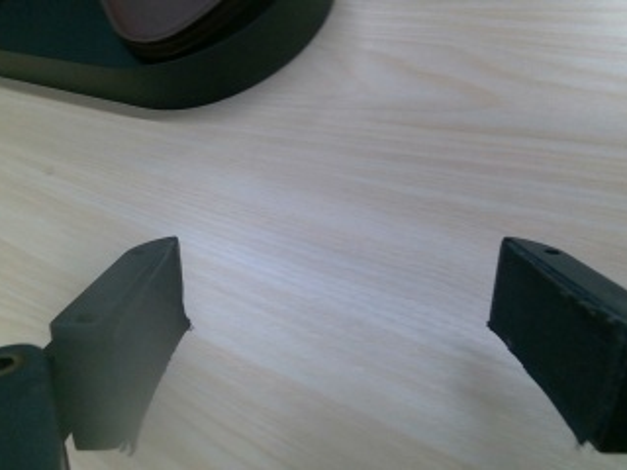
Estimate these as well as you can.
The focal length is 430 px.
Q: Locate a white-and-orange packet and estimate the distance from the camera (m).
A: No white-and-orange packet in view, so I can't say.
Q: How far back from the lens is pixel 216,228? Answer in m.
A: 0.179m
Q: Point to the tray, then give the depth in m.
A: 147,83, 0.202m
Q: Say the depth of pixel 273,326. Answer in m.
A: 0.154m
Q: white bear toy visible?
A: no
